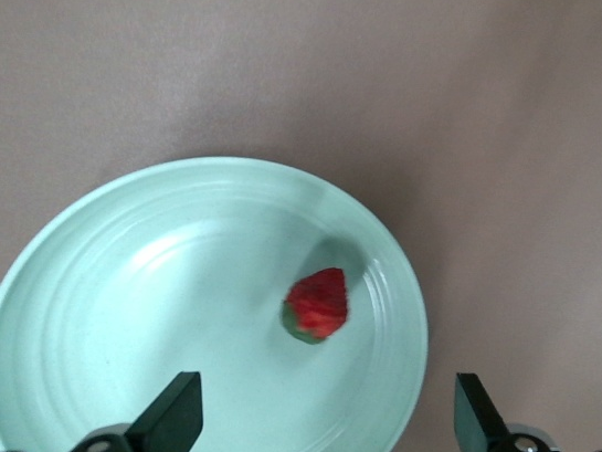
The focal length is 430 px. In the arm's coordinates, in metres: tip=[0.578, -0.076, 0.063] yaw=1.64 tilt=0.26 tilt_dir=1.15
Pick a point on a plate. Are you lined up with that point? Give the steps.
Plate: pixel (133, 282)
Where the gripper would land: (316, 337)
Error right in the image ≈ -0.083 m
Error up in the image ≈ 0.026 m
Image right, in the arm's axes = (cos(yaw), sin(yaw)) = (cos(1.64), sin(1.64)) = (-0.069, 0.998)
Image up, in the arm's axes = (-sin(yaw), cos(yaw)) = (-0.998, -0.069)
Move = error right * image right + error up * image up = -0.083 * (-0.069, 0.998) + 0.026 * (-0.998, -0.069) = (-0.020, -0.085) m
Target = tip + move = (0.578, -0.076) + (-0.020, -0.085) = (0.558, -0.161) m
Distance to move = sqrt((-0.020)^2 + (-0.085)^2) = 0.087 m
Lined up (within 0.02 m)? 0.087 >= 0.02, so no
